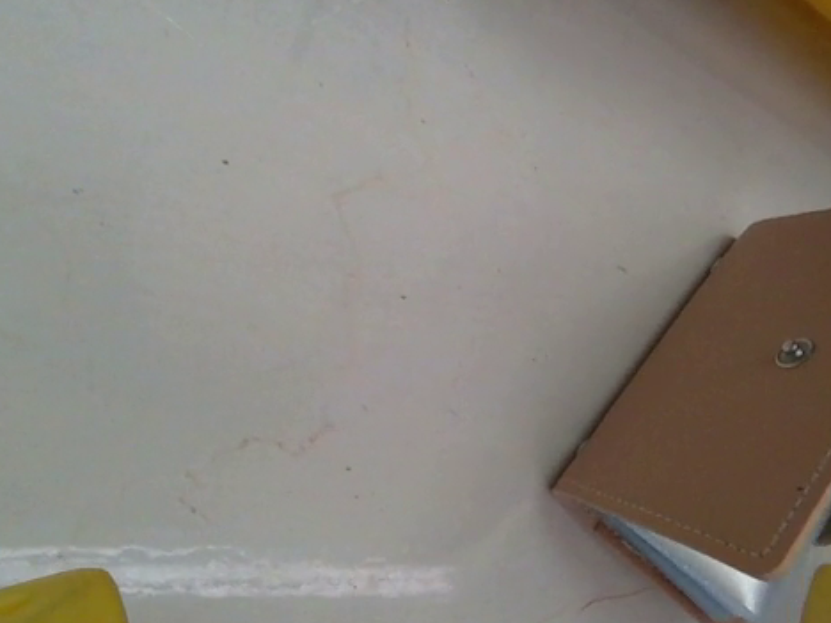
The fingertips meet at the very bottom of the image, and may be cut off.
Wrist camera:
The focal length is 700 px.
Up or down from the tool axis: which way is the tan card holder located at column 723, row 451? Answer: Down
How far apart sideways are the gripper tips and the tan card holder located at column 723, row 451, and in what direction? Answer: Right: 6.2 cm
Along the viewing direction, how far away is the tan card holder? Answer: 16.2 cm
